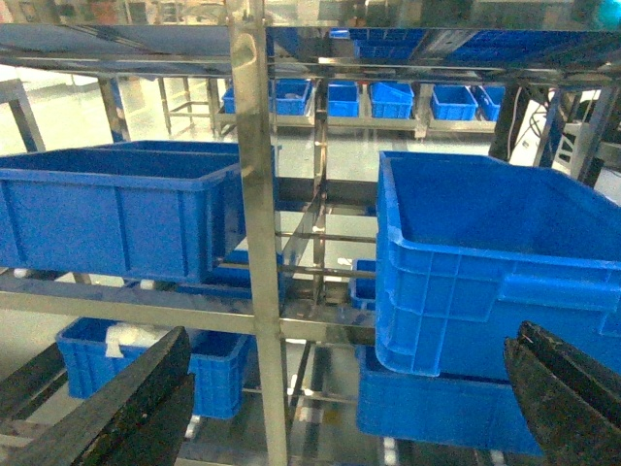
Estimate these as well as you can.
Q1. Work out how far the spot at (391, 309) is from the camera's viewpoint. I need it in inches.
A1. 16.9 inches

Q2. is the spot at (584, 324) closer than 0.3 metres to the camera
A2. No

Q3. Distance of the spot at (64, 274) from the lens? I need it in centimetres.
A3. 68.6 centimetres

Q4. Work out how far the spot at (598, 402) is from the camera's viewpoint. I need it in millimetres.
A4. 74 millimetres

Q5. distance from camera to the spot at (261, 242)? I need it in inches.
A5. 19.7 inches

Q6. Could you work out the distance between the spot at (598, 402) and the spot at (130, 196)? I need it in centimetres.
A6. 61.9 centimetres

